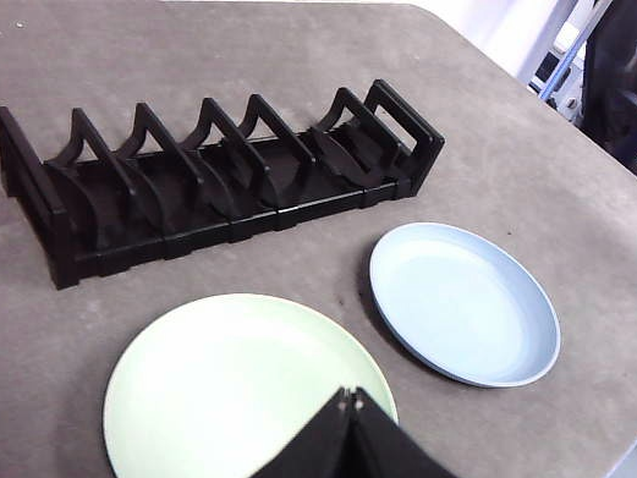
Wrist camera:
Is 49cm more than the distance from the fingertips to the long black plate rack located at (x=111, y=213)? Answer yes or no. Yes.
camera to the light blue plate located at (x=461, y=305) distance pls
Measure in cm. Digits only. 55.7
gripper has to go left to reach the light blue plate located at (x=461, y=305)? Answer yes or no. No.
